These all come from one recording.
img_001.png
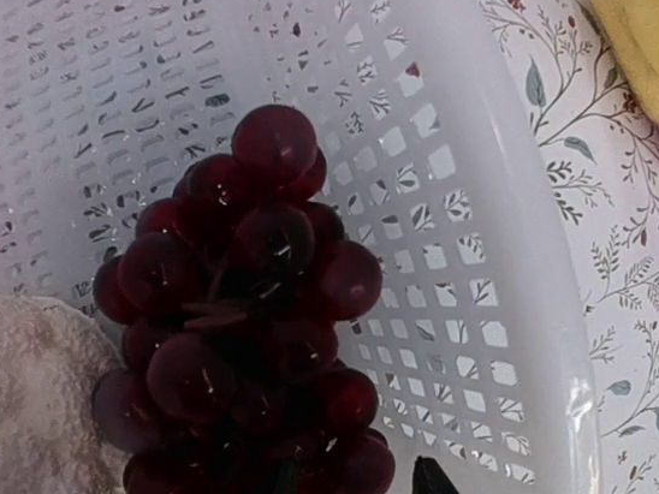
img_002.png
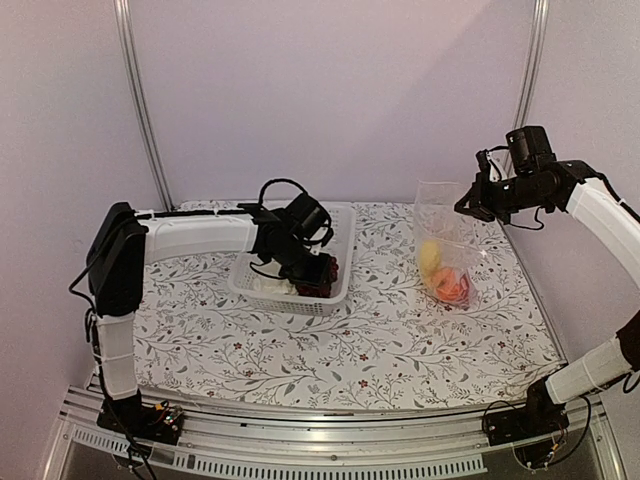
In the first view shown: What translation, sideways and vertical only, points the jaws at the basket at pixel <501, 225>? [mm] right by 30, up by 61
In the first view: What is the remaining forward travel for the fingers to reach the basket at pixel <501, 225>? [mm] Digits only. 13
